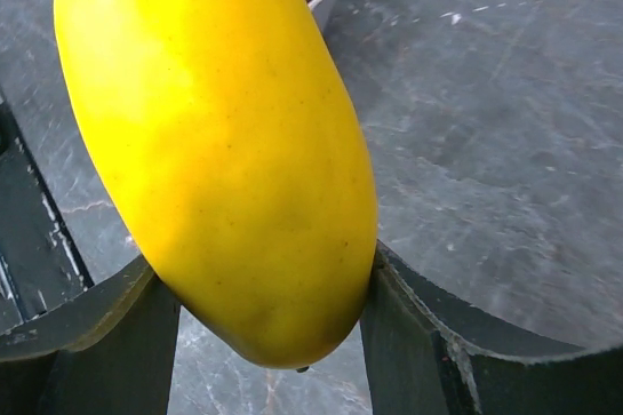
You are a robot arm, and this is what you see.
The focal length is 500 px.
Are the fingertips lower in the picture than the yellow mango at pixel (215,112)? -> Yes.
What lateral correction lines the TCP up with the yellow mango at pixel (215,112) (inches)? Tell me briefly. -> Looks like 0.4 inches left.
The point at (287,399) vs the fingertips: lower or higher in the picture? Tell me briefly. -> The point at (287,399) is lower in the picture.
